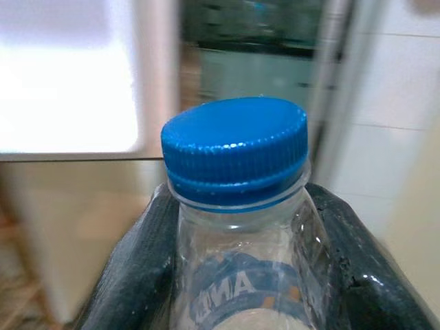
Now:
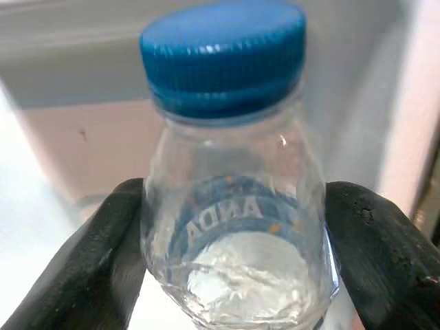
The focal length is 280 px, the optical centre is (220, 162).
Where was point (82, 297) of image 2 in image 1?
on the gripper
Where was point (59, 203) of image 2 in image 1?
out of view
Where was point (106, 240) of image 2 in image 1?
on the gripper
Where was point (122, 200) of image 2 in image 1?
on the gripper
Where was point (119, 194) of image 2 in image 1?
on the gripper
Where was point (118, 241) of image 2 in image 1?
on the gripper
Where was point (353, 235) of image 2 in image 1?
on the gripper
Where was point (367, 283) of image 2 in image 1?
on the gripper
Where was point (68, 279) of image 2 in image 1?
on the gripper
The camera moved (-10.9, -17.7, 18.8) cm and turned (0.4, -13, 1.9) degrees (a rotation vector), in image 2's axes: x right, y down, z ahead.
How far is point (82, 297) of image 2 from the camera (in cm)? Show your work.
Match in image 1: it moves with the camera, so can't triangulate
Depth ~ 5.5 cm
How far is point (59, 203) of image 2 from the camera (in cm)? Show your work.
Match in image 1: out of view, so can't triangulate
Depth ~ 18.8 cm
